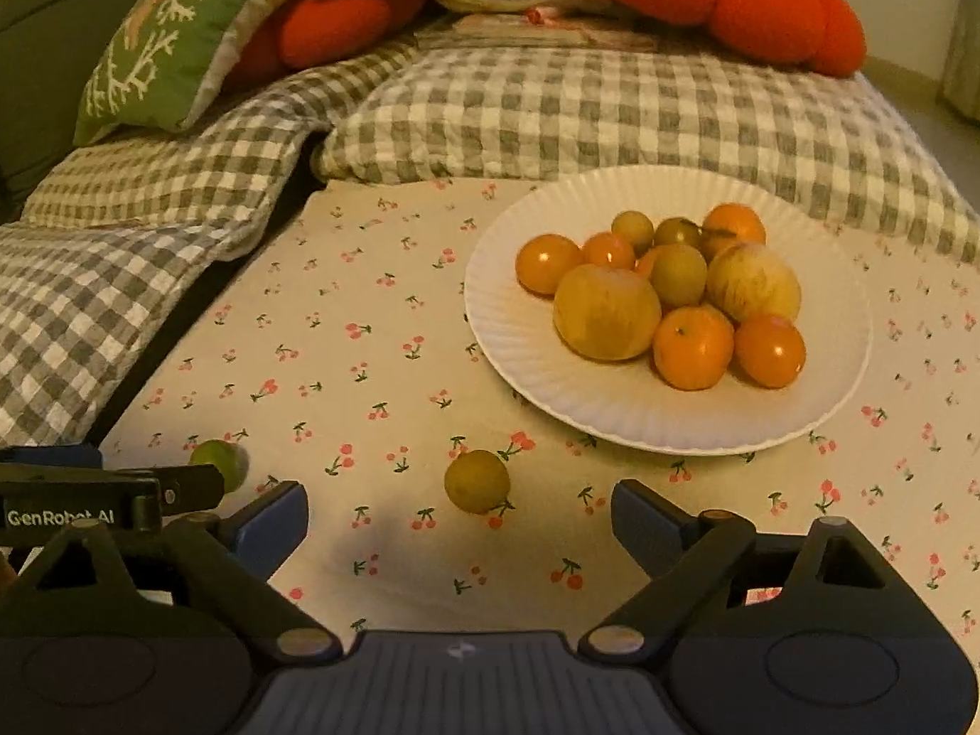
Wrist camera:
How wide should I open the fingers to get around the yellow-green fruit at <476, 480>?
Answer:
2.9 cm
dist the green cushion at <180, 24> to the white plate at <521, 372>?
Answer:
47.3 cm
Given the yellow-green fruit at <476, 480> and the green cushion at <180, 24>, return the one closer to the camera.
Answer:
the yellow-green fruit
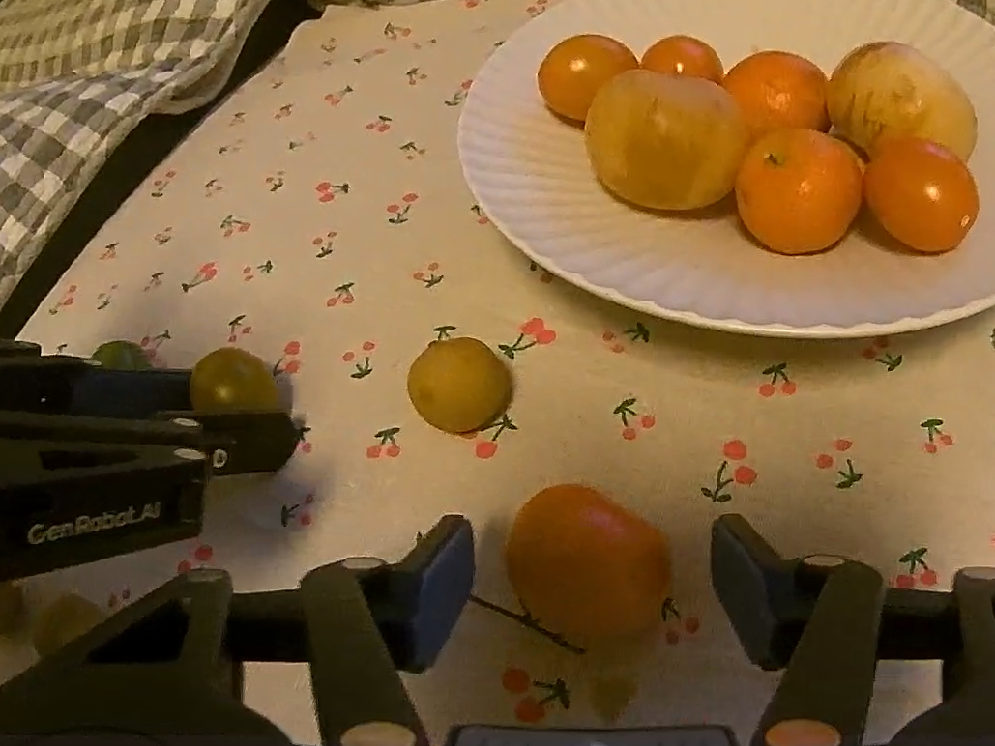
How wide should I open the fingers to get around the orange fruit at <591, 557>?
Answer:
3.8 cm
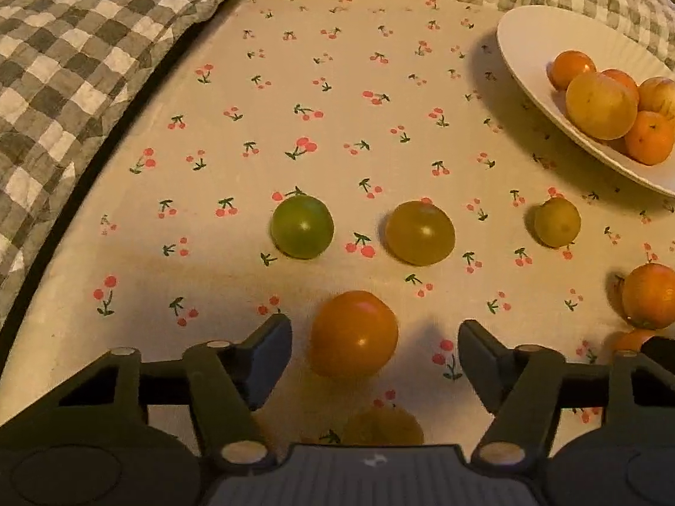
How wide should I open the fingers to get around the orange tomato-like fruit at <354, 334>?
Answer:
3.2 cm
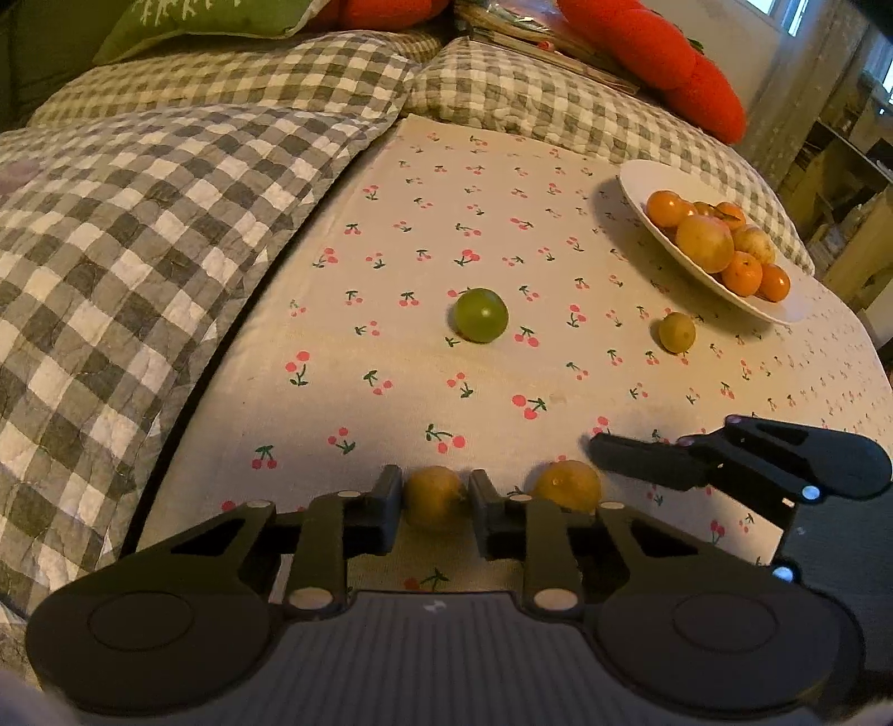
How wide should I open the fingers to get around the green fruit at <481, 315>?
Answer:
2.9 cm
